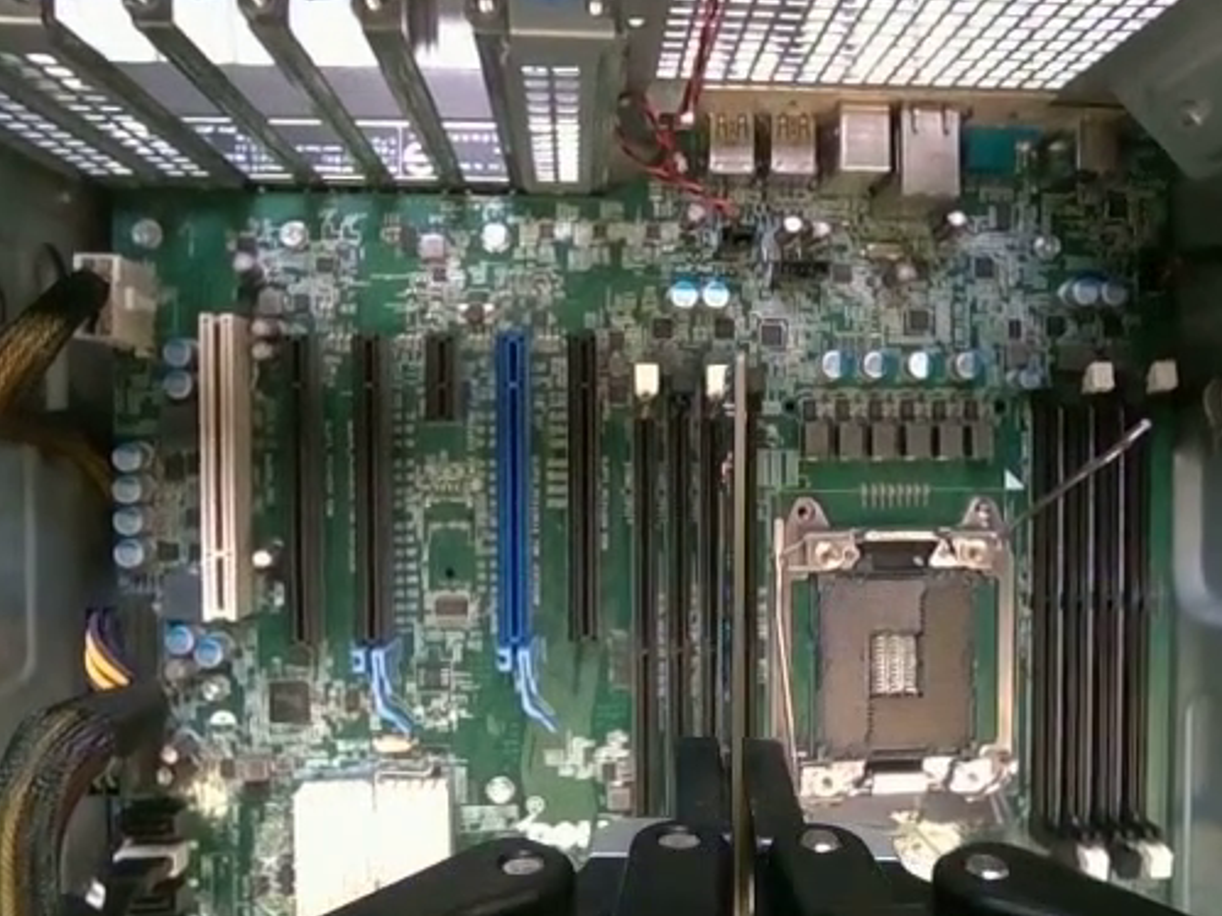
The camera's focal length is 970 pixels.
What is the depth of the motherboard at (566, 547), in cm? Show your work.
Actual span ~ 32.1 cm
Edges: (120, 583), (1167, 500)
Span in the image = sqrt((1167 - 120)**2 + (583 - 500)**2) = 1050 px
Distance = focal length * actual span / span in the image = 970 * 32.1 / 1050 = 29.7 cm
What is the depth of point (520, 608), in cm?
28.0
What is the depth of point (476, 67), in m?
0.199
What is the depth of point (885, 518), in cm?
29.8
